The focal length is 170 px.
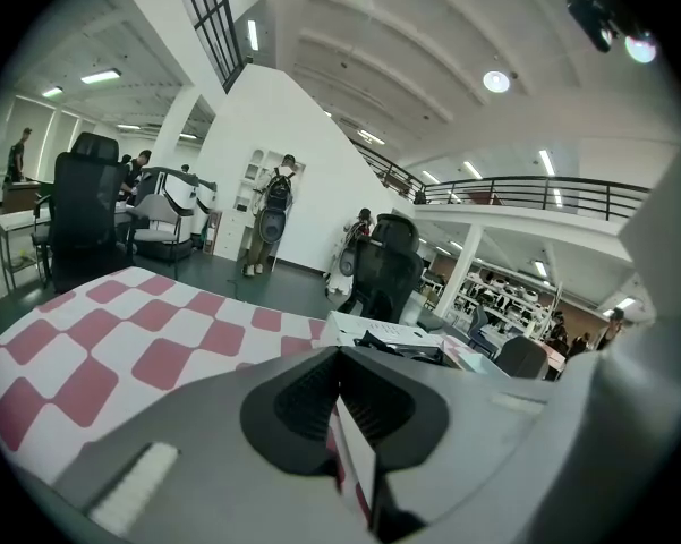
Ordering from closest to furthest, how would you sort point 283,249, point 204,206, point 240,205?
point 204,206, point 240,205, point 283,249

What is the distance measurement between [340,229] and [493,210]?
332.0 centimetres

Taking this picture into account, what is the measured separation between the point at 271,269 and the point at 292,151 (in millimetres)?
2105

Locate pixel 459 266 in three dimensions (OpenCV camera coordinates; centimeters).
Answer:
(269.8, -9.7, 341.0)

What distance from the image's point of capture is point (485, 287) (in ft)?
9.884

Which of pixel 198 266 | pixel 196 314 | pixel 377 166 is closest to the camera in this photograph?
pixel 196 314

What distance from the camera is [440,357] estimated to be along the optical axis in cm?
27.7

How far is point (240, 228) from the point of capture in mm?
2290

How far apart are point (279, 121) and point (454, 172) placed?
23.430 ft

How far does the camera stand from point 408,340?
1.041 feet

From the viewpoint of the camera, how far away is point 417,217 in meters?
5.143

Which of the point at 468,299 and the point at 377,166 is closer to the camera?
the point at 468,299

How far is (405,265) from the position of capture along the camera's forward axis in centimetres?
76.2

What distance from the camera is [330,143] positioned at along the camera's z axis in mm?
2687

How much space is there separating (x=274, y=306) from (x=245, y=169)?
7.619 feet

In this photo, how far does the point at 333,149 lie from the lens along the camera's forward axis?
2.743m

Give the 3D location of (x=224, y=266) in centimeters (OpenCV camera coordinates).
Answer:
(-161.3, -6.0, 211.2)

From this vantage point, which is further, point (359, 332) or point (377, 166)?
point (377, 166)

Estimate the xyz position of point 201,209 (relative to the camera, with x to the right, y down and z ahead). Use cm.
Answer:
(-207.7, -92.1, 201.5)

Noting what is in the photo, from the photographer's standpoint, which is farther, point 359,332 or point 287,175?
point 287,175

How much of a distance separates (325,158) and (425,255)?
20.707 feet

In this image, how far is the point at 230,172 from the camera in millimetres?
2332

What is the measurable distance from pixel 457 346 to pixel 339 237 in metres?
3.012
